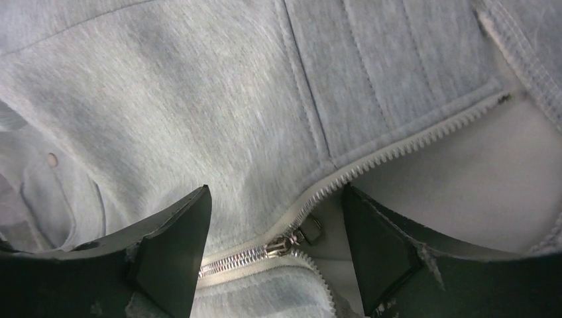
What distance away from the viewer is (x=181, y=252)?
4.12 inches

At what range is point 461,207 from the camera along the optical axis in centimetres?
11.6

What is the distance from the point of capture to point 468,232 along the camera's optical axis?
0.382 feet

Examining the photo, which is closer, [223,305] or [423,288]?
[423,288]

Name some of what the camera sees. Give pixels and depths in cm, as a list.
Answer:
- teeth (411, 142): 10.8 cm
- metal slider (283, 247): 14.1 cm

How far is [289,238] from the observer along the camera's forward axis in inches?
5.62

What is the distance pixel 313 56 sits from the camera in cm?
12.4

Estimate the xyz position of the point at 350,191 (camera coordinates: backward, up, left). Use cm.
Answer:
(-13.4, -1.5, -3.3)

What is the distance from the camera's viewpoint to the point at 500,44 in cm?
9.8

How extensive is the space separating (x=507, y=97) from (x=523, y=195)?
36 millimetres

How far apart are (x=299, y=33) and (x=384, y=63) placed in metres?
0.038

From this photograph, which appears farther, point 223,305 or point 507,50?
point 223,305

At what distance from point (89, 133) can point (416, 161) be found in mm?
234

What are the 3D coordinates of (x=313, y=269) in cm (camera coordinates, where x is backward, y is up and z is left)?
(-13.6, -5.2, -1.6)

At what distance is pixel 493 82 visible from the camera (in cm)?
10.1

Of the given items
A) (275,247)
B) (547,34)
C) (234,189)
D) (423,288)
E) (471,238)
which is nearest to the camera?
(423,288)

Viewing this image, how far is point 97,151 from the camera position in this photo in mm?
229

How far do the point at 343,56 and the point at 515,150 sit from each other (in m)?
0.073
